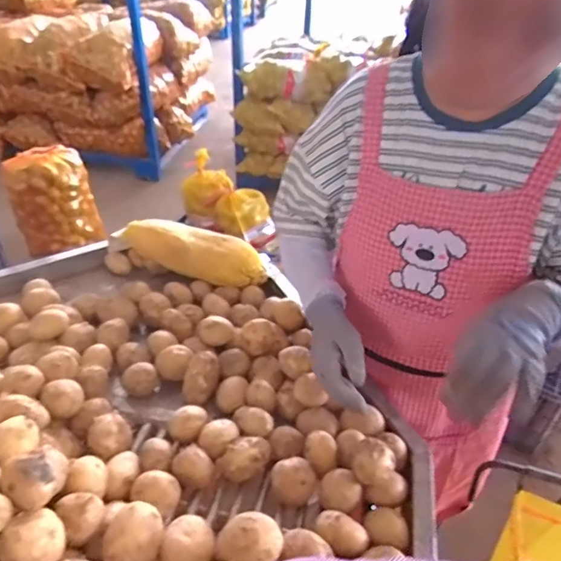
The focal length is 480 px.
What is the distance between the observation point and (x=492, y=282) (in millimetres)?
616

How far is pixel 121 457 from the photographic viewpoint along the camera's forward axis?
642 millimetres

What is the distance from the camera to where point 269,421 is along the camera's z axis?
2.303 feet

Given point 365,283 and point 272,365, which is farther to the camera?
point 272,365

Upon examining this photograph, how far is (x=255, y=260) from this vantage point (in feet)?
3.203

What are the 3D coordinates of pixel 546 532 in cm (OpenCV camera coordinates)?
(43.0, 40.8, 76.9)

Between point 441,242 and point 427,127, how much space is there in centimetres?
14.8

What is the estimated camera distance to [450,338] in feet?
2.187

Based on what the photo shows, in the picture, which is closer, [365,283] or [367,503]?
[367,503]

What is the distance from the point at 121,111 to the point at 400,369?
231.8 centimetres

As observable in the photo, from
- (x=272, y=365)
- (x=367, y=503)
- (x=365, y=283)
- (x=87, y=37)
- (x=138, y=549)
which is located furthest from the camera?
(x=87, y=37)

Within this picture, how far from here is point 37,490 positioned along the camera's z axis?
49.2 cm

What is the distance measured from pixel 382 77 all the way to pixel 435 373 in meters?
0.427

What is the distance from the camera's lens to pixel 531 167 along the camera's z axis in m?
0.567

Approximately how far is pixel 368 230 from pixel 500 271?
7.16 inches

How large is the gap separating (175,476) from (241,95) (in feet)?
7.059

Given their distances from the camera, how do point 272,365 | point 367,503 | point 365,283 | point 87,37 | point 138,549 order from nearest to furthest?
point 138,549 → point 367,503 → point 365,283 → point 272,365 → point 87,37

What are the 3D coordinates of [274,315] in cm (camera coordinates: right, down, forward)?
(-1.2, 6.6, 89.7)

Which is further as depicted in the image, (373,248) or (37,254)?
(37,254)

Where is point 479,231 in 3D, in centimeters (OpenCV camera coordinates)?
(25.5, -6.3, 60.6)

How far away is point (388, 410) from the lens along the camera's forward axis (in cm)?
72.0

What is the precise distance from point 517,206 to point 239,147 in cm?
214.8

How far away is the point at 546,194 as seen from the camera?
1.850 ft
